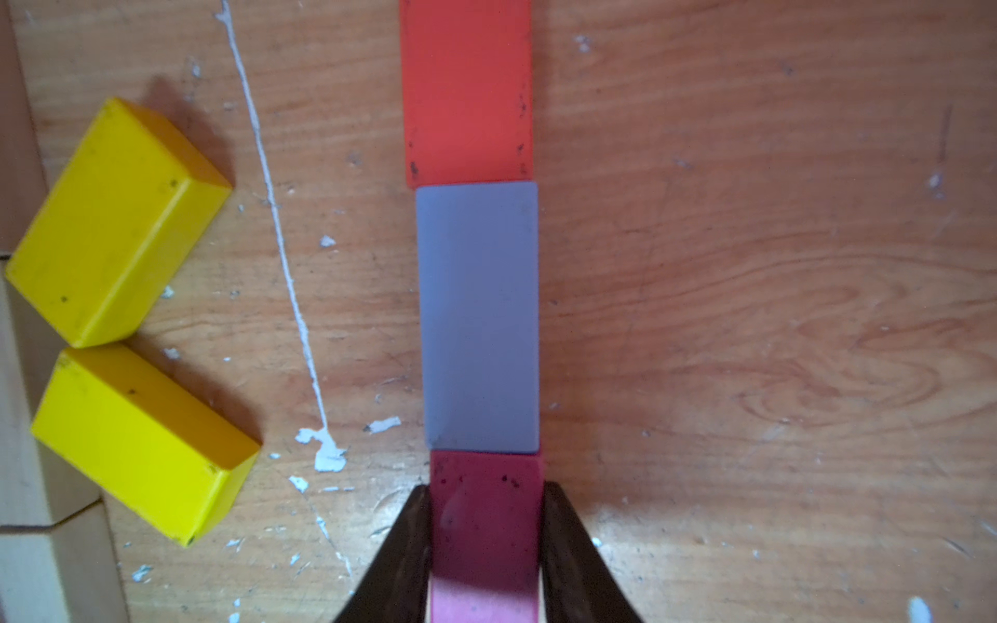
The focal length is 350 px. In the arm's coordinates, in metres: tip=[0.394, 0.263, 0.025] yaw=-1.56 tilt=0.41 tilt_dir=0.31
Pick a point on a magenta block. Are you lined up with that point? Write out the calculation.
Magenta block: pixel (485, 540)
Spot straight below the gripper: (490, 502)
Offset right in the image: about 0.001 m
Offset up in the image: about -0.001 m
Image right, in the arm's axes = (cos(yaw), sin(yaw)) = (cos(-1.56), sin(-1.56)) = (0.011, -1.000)
Image up, in the arm's axes = (-sin(yaw), cos(yaw)) = (1.000, 0.011)
Move = offset right * image right + offset up * image up = 0.001 * (0.011, -1.000) + (-0.001) * (1.000, 0.011) = (-0.001, -0.001) m
New position = tip + move = (0.394, 0.263) + (-0.001, -0.001) = (0.393, 0.262) m
Length of the move = sqrt((-0.001)^2 + (-0.001)^2) = 0.001 m
Lined up (within 0.02 m)? 0.001 < 0.02, so yes
